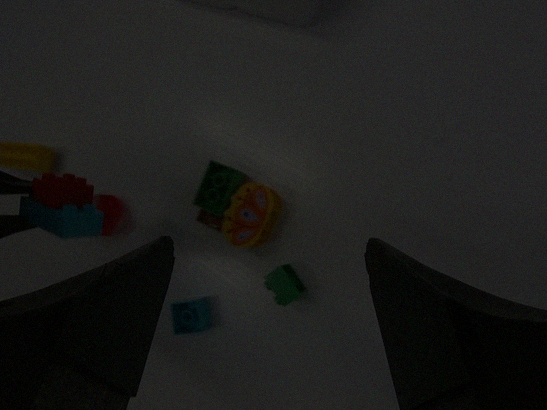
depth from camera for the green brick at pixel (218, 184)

about 328 mm

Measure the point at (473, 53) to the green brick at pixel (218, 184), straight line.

about 266 mm

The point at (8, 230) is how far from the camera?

about 256 mm

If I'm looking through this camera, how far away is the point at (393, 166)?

about 311 mm

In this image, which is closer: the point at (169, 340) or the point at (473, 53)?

the point at (473, 53)

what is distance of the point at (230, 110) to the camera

about 362 mm

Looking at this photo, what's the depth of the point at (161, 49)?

about 394 mm

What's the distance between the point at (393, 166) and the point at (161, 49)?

about 298 mm

